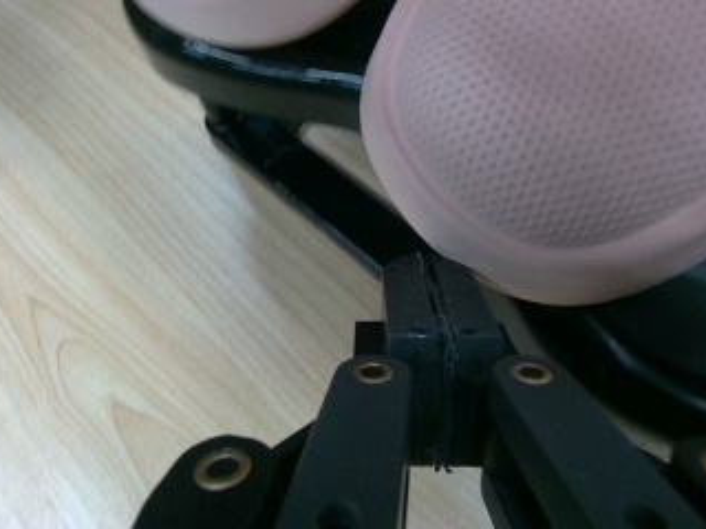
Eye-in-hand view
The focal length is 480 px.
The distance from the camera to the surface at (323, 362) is 21.8 cm.
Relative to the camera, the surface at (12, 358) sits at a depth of 23.3 cm.
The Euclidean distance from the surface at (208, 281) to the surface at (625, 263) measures 18.8 cm.
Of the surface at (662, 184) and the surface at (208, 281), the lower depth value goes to the surface at (662, 184).
